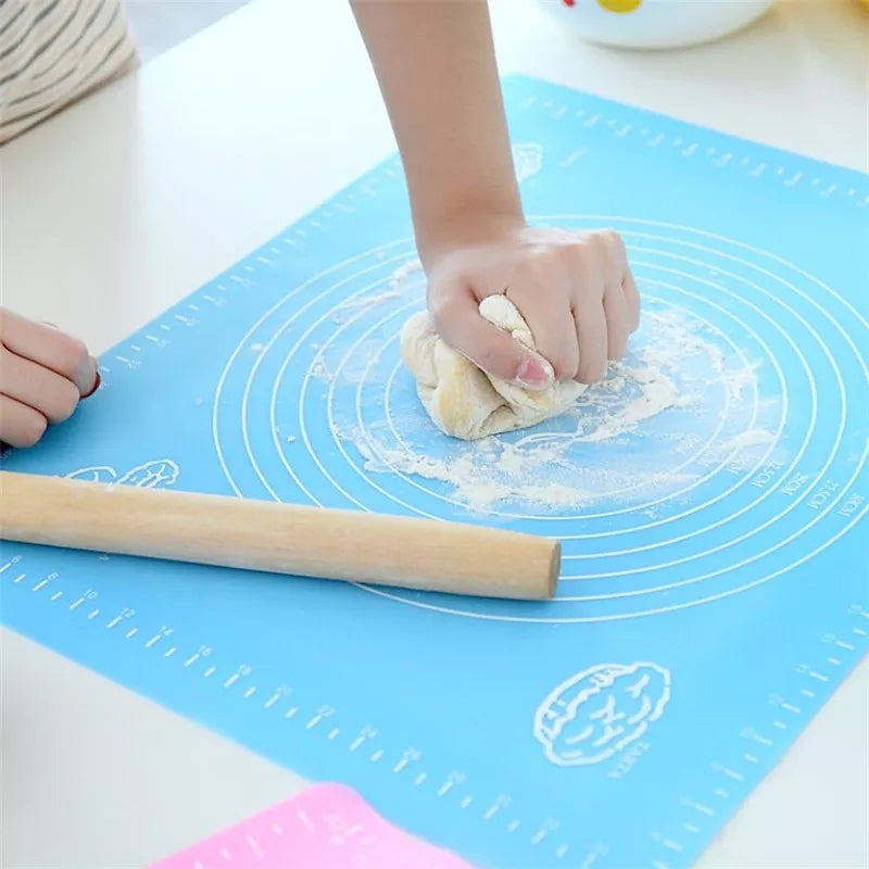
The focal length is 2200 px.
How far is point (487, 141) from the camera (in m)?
1.00
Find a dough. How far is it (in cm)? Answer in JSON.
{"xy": [470, 385], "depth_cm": 91.6}
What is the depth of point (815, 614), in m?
0.81
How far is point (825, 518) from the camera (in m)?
0.85
